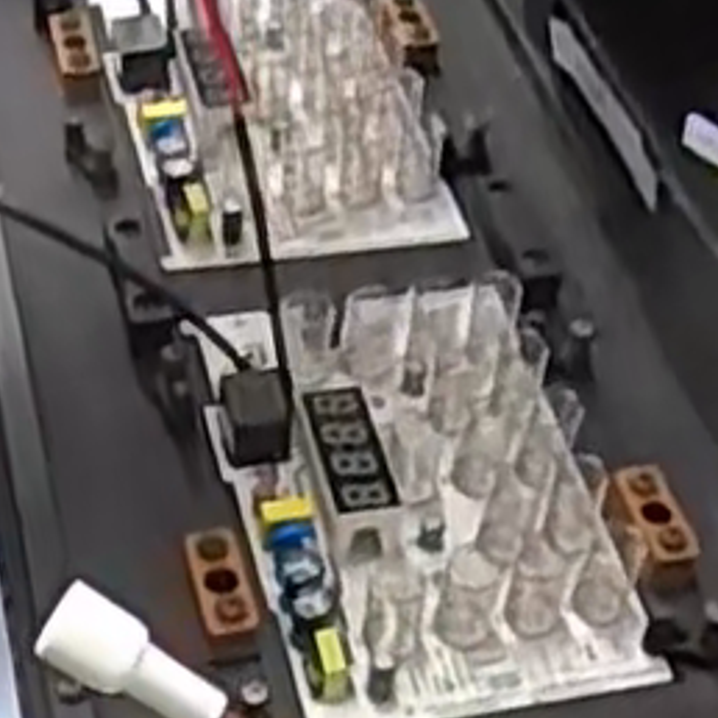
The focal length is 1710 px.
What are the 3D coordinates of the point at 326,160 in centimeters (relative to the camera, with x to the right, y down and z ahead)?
(-1.0, -6.1, 52.7)

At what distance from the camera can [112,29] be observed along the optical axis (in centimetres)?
56.0

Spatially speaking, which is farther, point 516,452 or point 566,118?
point 566,118

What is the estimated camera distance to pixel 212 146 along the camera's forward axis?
0.521m

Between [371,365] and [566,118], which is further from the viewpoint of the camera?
[566,118]

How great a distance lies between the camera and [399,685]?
392mm

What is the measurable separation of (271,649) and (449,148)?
19.5cm

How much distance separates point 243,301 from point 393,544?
3.97 inches

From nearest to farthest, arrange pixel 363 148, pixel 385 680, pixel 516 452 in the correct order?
1. pixel 385 680
2. pixel 516 452
3. pixel 363 148

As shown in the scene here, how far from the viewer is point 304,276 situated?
1.625ft

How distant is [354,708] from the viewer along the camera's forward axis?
388mm

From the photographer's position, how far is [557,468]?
1.452 feet

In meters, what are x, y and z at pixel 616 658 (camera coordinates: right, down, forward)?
(0.062, 0.072, 0.408)

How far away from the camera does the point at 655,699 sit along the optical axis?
401mm

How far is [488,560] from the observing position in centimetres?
42.1

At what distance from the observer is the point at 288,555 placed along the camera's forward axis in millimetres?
405

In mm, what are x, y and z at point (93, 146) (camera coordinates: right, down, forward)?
(-79, -63, 508)

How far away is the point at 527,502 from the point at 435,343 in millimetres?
57

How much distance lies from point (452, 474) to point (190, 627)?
88 millimetres

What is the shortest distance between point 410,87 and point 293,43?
2.34 inches

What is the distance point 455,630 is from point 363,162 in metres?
0.175

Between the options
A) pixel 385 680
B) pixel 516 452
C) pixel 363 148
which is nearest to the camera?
pixel 385 680

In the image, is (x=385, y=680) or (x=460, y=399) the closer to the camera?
(x=385, y=680)
